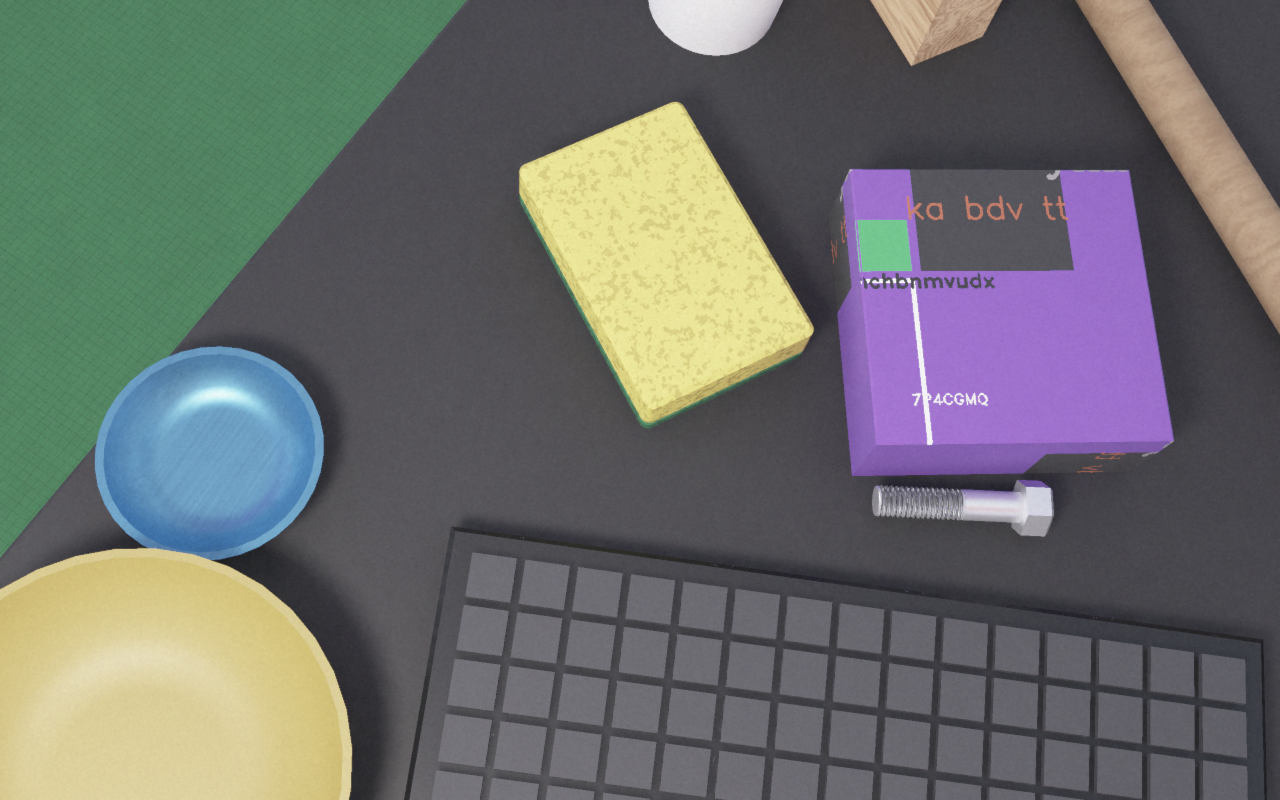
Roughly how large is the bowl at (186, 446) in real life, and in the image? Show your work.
Actual size ≈ 8.0 cm
Edge pixels: (99, 430), (319, 472)
Apparent size = √((319 − 99)² + (472 − 430)²) = 224 px
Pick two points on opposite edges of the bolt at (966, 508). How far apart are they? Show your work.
Actual size ≈ 6.7 cm
Edge pixels: (872, 508), (1053, 508)
Apparent size = 1053 − 872 = 181 px
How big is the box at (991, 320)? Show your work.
Actual size ≈ 11.7 cm
Edge pixels: (838, 323), (1153, 318)
Apparent size = √((1153 − 838)² + (323 − 318)²) = 315 px
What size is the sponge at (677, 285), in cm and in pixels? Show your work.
Actual size ≈ 11.3 cm
Edge pixels: (596, 134), (733, 388)
Apparent size = √((733 − 596)² + (388 − 134)²) = 289 px
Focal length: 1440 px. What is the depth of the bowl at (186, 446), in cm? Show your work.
Distance from the camera = focal length × actual size / apparent size = 1440 × 8.0 / 224 = 51.4 cm
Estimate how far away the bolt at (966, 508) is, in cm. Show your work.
Distance from the camera = focal length × actual size / apparent size = 1440 × 6.7 / 181 = 53.3 cm
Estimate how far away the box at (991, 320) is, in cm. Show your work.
Distance from the camera = focal length × actual size / apparent size = 1440 × 11.7 / 315 = 53.5 cm
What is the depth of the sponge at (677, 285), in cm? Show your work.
Distance from the camera = focal length × actual size / apparent size = 1440 × 11.3 / 289 = 56.3 cm
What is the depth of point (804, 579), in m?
0.52
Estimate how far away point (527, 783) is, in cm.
48.8
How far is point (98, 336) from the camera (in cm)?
136.2
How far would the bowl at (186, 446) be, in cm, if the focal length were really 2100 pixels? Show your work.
Distance from the camera = focal length × actual size / apparent size = 2100 × 8.0 / 224 = 75.0 cm
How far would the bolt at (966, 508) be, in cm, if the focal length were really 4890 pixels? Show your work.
Distance from the camera = focal length × actual size / apparent size = 4890 × 6.7 / 181 = 181.0 cm
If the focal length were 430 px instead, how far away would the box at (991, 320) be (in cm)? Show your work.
Distance from the camera = focal length × actual size / apparent size = 430 × 11.7 / 315 = 16.0 cm
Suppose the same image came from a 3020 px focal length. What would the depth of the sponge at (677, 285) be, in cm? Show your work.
Distance from the camera = focal length × actual size / apparent size = 3020 × 11.3 / 289 = 118.1 cm
